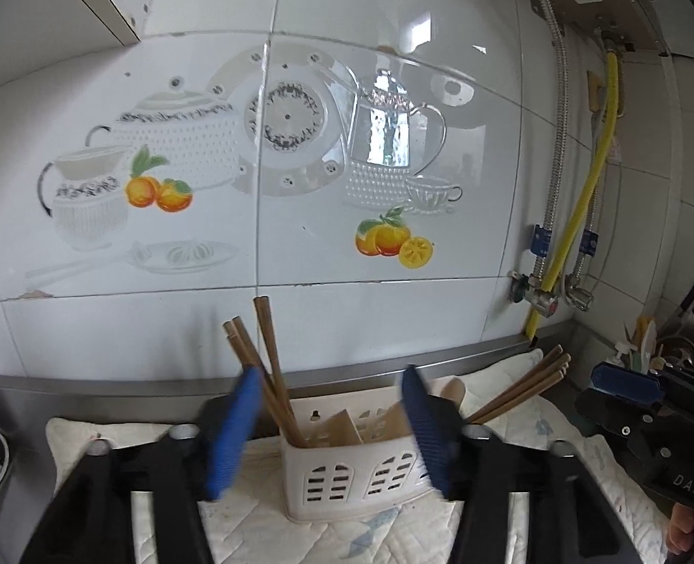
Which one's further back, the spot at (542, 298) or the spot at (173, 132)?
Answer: The spot at (542, 298).
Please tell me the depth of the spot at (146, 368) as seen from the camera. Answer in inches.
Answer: 11.1 in.
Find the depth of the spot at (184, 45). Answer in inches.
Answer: 7.3 in.
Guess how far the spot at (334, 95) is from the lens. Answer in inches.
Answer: 10.0 in.
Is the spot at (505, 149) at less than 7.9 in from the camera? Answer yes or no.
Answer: No.
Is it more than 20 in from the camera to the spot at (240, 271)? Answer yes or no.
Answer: No.
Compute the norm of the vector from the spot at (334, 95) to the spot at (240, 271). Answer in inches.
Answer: 7.6 in.
